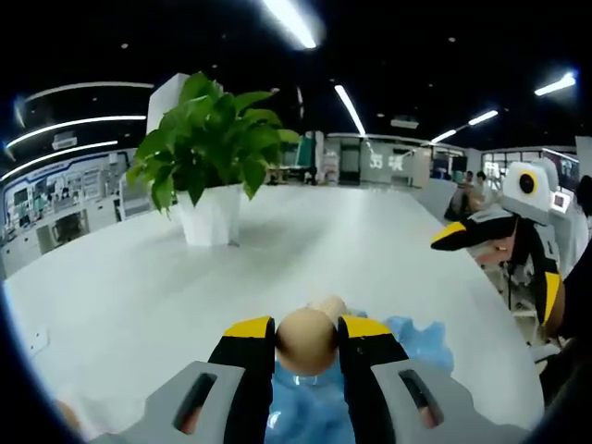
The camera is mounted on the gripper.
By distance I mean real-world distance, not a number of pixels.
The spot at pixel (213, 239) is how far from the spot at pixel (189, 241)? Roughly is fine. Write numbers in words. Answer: Sixty-nine millimetres
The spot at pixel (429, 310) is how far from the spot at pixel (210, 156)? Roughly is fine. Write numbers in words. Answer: Three hundred eighty-seven millimetres
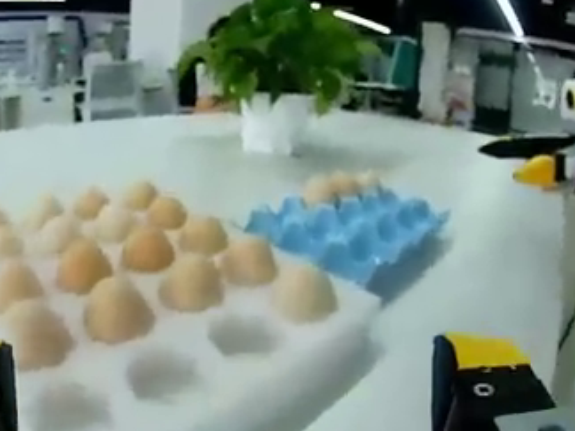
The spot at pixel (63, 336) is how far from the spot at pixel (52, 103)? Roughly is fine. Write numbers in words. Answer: Two thousand seven hundred two millimetres
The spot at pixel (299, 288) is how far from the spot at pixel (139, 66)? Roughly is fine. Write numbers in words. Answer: Two thousand nine hundred eighty-one millimetres
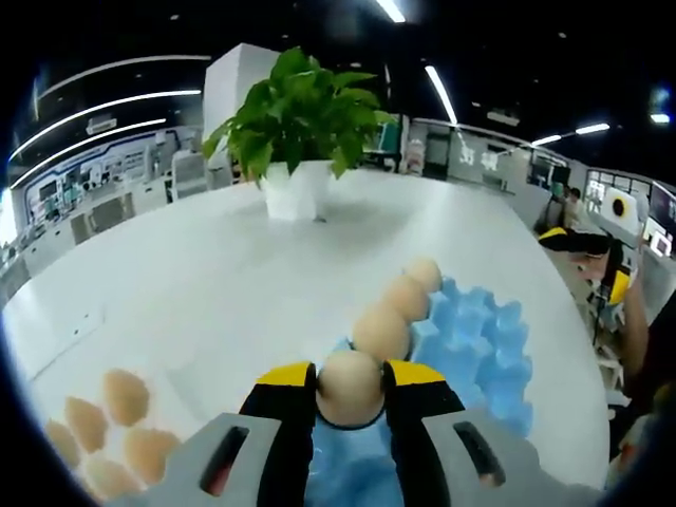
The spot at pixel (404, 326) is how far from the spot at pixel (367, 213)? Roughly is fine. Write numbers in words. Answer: Four hundred sixteen millimetres
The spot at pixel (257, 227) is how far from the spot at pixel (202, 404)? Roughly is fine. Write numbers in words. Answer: Three hundred sixty-one millimetres
